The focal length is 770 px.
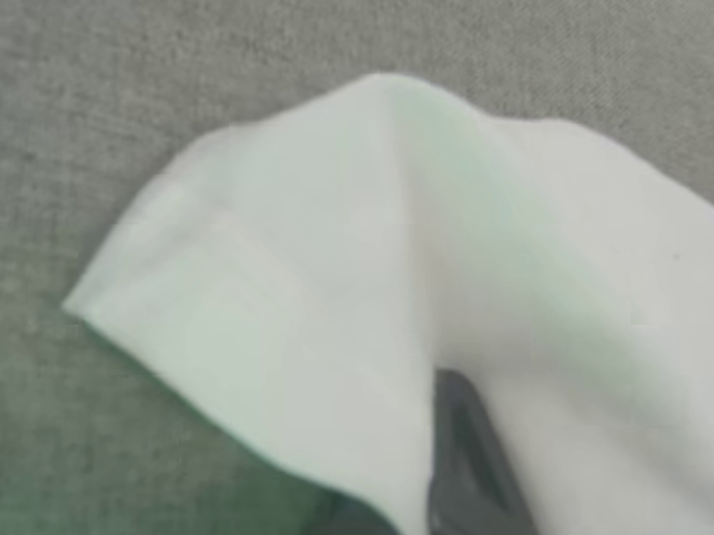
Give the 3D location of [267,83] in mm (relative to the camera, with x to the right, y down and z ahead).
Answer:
(-14, -29, 124)

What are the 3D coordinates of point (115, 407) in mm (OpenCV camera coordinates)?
(-30, 17, 98)

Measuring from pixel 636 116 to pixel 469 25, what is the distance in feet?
0.153

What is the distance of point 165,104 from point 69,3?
0.019 metres

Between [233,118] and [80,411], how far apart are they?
48 mm

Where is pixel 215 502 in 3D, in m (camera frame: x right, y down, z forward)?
(-0.018, 0.030, 0.100)

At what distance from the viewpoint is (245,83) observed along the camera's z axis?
0.122m

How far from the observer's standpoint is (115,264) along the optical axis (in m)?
0.100

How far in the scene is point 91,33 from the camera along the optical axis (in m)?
0.113

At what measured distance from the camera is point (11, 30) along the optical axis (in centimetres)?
10.8

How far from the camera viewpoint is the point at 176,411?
0.100m

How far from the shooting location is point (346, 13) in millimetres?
137

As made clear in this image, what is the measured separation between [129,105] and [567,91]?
0.306 feet

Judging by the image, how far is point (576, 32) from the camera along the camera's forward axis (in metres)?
0.172

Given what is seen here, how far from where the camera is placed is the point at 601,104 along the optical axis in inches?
6.57

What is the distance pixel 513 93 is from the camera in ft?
0.502
